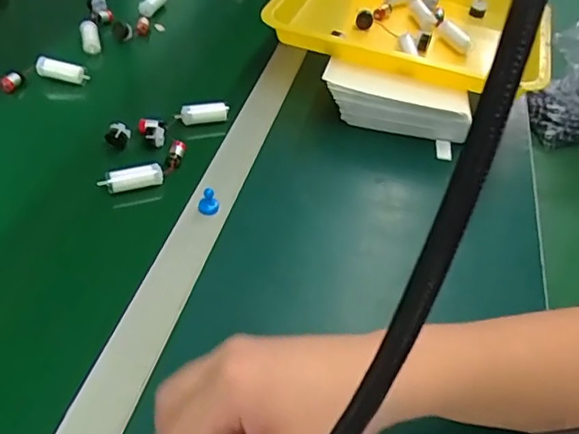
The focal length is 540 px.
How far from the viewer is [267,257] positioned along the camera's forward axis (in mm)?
501

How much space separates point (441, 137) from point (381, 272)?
209 millimetres

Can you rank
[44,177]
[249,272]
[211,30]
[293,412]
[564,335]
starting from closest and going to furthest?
[293,412], [564,335], [249,272], [44,177], [211,30]

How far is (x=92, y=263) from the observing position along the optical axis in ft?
1.976

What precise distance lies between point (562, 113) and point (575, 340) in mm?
1940

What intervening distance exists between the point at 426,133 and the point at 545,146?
5.380ft

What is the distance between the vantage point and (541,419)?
326mm

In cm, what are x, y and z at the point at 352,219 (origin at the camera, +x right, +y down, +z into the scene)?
(6.1, 0.2, 51.6)

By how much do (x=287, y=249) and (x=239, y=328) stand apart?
3.28 inches

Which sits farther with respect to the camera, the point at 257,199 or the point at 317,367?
the point at 257,199

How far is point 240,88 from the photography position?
3.206 feet

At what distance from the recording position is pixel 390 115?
0.598 meters

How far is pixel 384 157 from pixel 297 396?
0.377m

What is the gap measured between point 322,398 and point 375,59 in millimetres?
444

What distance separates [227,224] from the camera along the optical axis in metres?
0.509

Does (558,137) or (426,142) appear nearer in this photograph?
(426,142)

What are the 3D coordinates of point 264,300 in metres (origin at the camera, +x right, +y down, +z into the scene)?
(-0.023, 0.076, 0.492)

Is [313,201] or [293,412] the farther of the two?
[313,201]

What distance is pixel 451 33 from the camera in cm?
67.2

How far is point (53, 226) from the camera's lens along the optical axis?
1.944ft

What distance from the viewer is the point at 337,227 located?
0.510 meters

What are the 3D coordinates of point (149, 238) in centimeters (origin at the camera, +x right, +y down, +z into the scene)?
(-15.8, 2.4, 60.9)

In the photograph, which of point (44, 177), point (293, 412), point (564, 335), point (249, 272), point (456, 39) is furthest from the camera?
point (456, 39)
